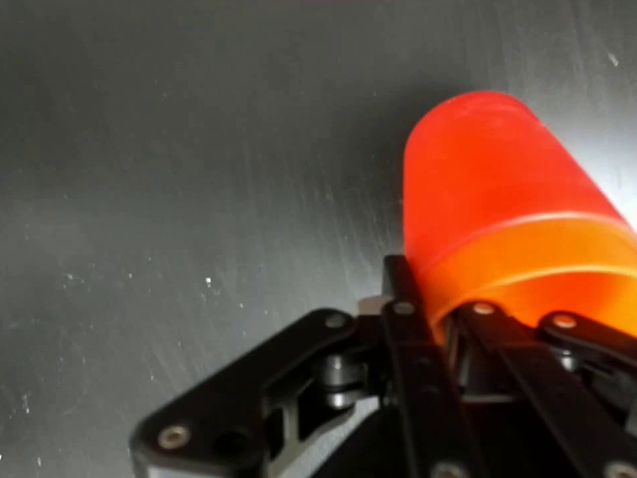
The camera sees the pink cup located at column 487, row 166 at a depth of 0.154 meters.
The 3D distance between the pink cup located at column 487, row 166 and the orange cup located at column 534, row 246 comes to 0.037 meters.
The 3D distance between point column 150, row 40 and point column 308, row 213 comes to 0.118 meters.
